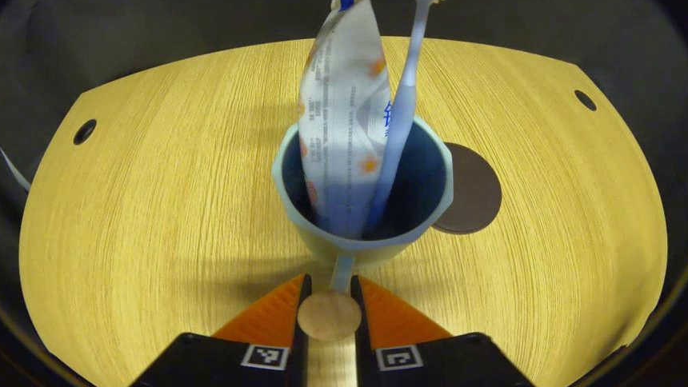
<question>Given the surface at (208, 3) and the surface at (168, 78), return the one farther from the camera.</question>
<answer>the surface at (168, 78)</answer>
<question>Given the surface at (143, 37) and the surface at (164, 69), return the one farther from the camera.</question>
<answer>the surface at (164, 69)</answer>
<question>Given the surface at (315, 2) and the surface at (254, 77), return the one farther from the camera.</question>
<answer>the surface at (254, 77)</answer>
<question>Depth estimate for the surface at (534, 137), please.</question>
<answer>10.7 in</answer>
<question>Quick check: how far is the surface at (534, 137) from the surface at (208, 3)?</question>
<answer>18.5 in</answer>
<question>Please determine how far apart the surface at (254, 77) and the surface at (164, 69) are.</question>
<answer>8.2 in</answer>
